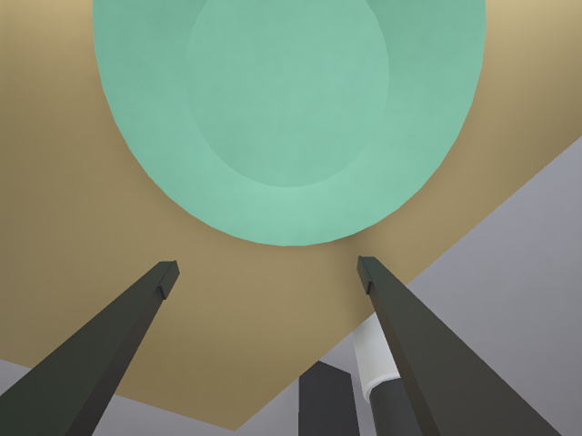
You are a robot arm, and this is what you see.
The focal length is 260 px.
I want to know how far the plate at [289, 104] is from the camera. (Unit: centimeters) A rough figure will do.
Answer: 18 centimeters.
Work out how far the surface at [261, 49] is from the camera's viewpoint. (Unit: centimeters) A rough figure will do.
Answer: 16 centimeters.
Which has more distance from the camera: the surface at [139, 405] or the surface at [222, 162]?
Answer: The surface at [139, 405].
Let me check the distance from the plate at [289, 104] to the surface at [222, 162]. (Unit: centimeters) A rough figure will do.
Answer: 7 centimeters.
